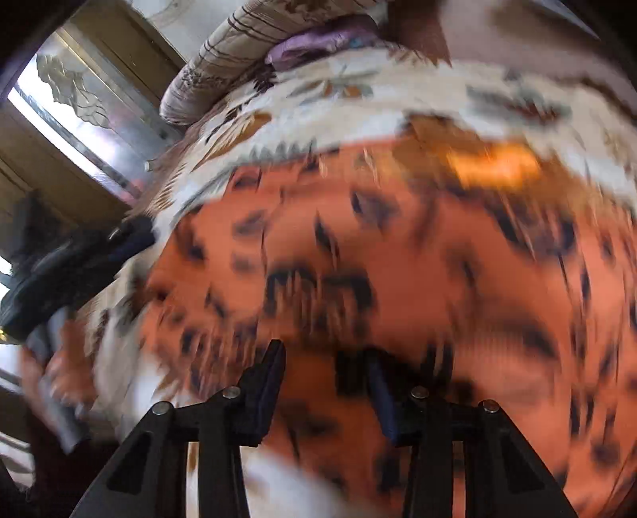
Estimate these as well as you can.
Q: From this vantage point, how far off is pixel (405, 151)? In millimeters, please. Format: JSON
A: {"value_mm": 173}
Q: please estimate depth for pixel (281, 113)
In millimeters, please. Format: JSON
A: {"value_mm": 306}
Q: Would you say pixel (398, 167) sits under 90 mm away from the camera? Format: JSON
A: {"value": false}
Q: Which of pixel (429, 145) or pixel (245, 385) is the shorter distance from the camera? Format: JSON
A: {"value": "pixel (245, 385)"}
Q: So how far is pixel (245, 385) from pixel (398, 167)? In millimeters, please. Format: JSON
A: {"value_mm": 176}
Q: Could you estimate how far pixel (398, 128) is from the camera? In millimeters, please. Format: JSON
A: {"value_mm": 198}
Q: Tell me the distance from the camera to pixel (409, 422). In millimeters, please. Format: JSON
A: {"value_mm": 63}
